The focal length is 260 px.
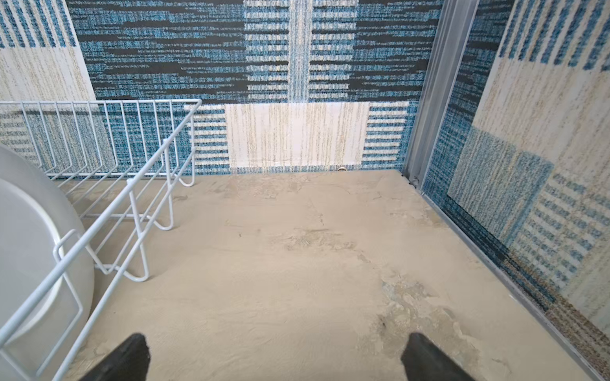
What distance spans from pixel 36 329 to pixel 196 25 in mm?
400

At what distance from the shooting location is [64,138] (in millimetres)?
422

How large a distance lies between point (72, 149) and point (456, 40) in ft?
2.144

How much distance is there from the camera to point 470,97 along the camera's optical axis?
425 millimetres

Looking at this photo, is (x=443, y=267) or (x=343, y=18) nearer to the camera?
(x=443, y=267)

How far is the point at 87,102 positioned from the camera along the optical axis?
1.242 feet

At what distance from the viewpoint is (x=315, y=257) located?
1.004 ft

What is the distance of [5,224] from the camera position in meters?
0.161

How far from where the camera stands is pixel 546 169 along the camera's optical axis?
32.0 cm

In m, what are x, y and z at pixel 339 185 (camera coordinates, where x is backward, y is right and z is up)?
(-0.448, 0.054, 0.007)

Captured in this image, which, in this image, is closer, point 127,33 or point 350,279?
point 350,279

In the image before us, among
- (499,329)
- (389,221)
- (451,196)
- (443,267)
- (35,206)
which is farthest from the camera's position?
(451,196)

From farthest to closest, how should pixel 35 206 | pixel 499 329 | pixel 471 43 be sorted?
pixel 471 43, pixel 499 329, pixel 35 206

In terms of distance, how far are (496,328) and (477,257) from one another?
9.3cm

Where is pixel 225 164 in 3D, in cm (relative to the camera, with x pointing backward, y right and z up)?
(-49.6, -15.5, 4.6)

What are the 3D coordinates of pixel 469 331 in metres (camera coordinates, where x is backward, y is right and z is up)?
(-0.246, 0.142, -0.117)

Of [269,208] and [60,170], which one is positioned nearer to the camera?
[269,208]

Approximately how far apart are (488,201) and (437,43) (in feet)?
0.795

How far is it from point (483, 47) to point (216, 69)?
388mm

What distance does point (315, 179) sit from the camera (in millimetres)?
461

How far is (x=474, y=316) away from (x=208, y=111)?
44.6 centimetres

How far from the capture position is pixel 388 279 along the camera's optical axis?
287 mm

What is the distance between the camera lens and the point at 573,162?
29.5 cm
